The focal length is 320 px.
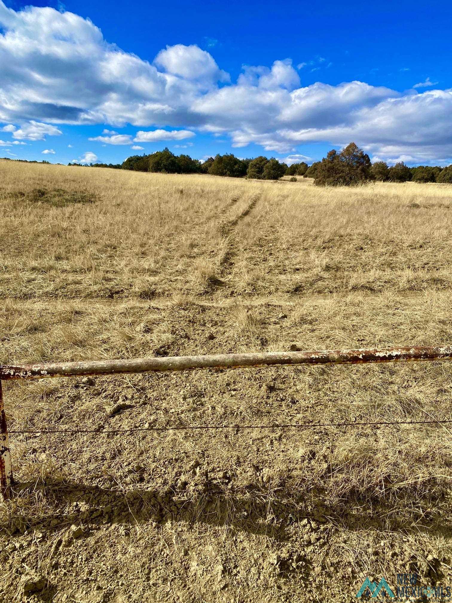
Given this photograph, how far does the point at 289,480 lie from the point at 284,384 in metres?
1.11

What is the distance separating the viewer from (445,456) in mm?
2395

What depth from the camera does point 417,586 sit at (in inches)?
65.1

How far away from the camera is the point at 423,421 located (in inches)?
108

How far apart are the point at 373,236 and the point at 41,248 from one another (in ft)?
27.7

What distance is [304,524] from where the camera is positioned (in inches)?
75.4

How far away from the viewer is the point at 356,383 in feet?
10.6

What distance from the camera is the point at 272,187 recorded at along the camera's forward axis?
69.4ft

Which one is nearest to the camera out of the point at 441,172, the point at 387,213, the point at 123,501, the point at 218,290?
the point at 123,501

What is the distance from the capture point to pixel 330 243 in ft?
27.4

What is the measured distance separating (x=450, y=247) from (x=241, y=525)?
886 centimetres

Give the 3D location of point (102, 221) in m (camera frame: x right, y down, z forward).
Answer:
(-3.72, -2.41, 9.55)

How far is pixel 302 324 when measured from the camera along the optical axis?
4480mm

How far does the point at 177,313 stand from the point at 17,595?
341 cm

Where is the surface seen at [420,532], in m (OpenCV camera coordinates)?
(1.15, 1.37, 1.89)

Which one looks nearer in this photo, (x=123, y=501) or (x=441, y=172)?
(x=123, y=501)

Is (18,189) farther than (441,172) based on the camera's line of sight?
No

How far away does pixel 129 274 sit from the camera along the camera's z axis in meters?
6.17

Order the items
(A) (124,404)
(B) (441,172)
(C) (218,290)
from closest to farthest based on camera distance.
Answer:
(A) (124,404), (C) (218,290), (B) (441,172)

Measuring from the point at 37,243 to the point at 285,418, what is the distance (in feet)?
23.5

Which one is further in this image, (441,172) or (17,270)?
(441,172)

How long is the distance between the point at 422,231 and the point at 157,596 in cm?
1037

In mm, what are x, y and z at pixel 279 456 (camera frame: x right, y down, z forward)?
(396, 1154, 2373)
